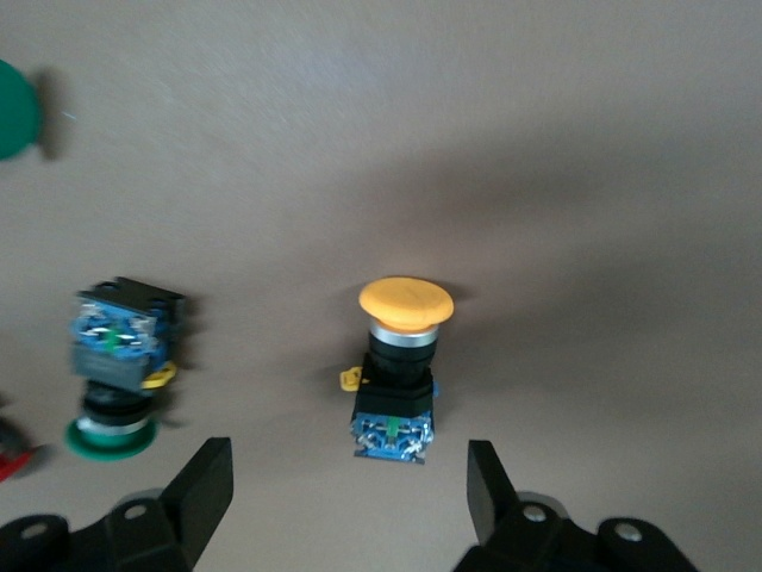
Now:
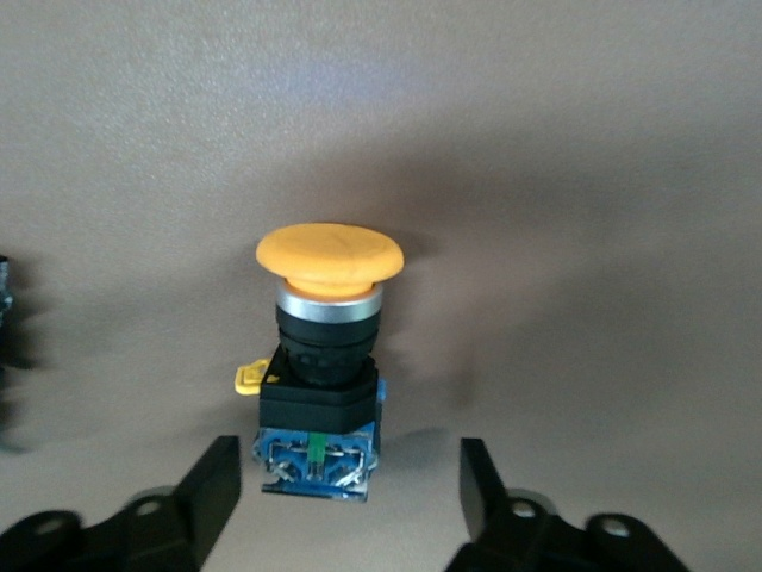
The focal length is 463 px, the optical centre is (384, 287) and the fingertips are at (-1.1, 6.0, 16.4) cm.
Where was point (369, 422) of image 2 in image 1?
[427, 410]
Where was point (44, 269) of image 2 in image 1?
[206, 304]
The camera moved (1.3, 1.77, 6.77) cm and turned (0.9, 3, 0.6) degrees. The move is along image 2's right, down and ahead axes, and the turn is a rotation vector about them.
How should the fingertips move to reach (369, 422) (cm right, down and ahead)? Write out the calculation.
In image 1: (427, 410)
Lens distortion: small
Without the rotation = (427, 410) rotated by (-0.9, -3, -0.6) degrees = (404, 417)
Disparity in x = 404 - 369 = 35 px
Pixels from centre = 404 - 384 = 20 px
Depth = (focal length * move right - pixels from centre * move ahead) / disparity = (463 * 1.3 - 20 * 6.77) / 35 = (601.9 - 135.4) / 35 = 466.5 / 35 = 13.3 cm
Right of the camera = (x - centre x) * depth / focal length = (369 - 384) * 13.3 / 463 = -0.4 cm
Down from the camera = (y - centre y) * depth / focal length = (422 - 287) * 13.3 / 463 = 3.9 cm
From the fingertips = (right, down, depth) - fingertips = (-0.4, 3.9, 13.3) - (-1.1, 6.0, 16.4) = (0.7, -2.1, -3.1) cm
Between the fingers? no
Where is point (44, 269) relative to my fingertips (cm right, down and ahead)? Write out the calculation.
In image 1: (206, 304)
Lens distortion: small
Without the rotation = (206, 304) rotated by (-0.9, -3, -0.6) degrees = (178, 314)
Disparity in x = 178 - 44 = 134 px
Pixels from centre = 178 - 384 = -206 px
Depth = (focal length * move right - pixels from centre * move ahead) / disparity = (463 * 1.3 - (-206) * 6.77) / 134 = (601.9 - (-1394.62)) / 134 = 1996.52 / 134 = 14.9 cm
Right of the camera ≈ -11.1 cm
Down from the camera ≈ -0.6 cm
From the fingertips = (right, down, depth) - fingertips = (-11.1, -0.6, 14.9) - (-1.1, 6.0, 16.4) = (-10.0, -6.6, -1.5) cm
Between the fingers? no
